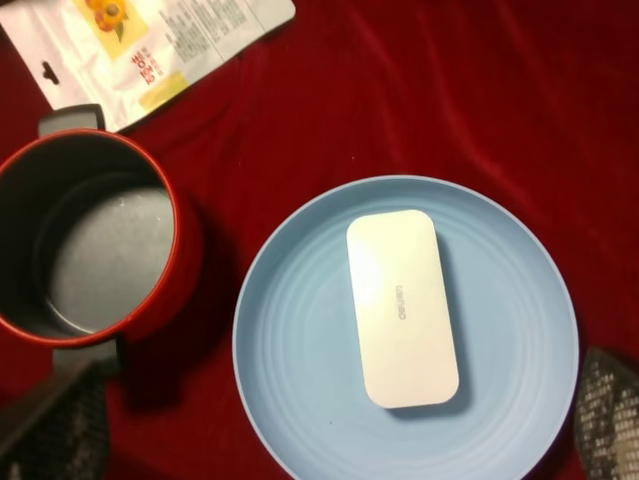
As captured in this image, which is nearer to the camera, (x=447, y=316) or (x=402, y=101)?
(x=447, y=316)

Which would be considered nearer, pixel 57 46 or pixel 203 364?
pixel 203 364

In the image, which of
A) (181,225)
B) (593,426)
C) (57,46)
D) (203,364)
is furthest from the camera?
(57,46)

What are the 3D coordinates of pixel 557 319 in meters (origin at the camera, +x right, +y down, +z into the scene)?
(0.154, 0.052, 0.402)

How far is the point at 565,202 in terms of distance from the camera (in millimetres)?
438

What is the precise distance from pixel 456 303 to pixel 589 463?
0.317 meters

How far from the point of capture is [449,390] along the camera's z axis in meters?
0.395

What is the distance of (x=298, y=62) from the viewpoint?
0.487 meters

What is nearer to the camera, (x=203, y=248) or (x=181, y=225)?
(x=181, y=225)

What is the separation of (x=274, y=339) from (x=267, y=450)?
7.5 centimetres

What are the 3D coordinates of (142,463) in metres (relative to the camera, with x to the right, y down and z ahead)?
(-0.123, 0.156, 0.434)

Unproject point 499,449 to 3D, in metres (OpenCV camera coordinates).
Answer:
(0.114, 0.133, 0.394)

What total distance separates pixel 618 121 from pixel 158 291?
34.2cm

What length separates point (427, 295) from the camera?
0.409 m

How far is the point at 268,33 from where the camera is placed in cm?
49.4

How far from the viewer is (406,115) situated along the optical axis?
0.467m

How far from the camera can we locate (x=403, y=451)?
1.338ft

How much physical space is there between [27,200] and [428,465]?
333 millimetres

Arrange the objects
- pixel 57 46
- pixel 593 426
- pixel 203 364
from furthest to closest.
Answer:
pixel 57 46
pixel 203 364
pixel 593 426

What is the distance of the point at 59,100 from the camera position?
1.648ft

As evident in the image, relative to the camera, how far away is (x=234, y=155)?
0.476 meters

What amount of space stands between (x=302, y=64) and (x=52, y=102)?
20.5 centimetres

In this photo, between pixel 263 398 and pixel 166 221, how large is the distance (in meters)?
0.152
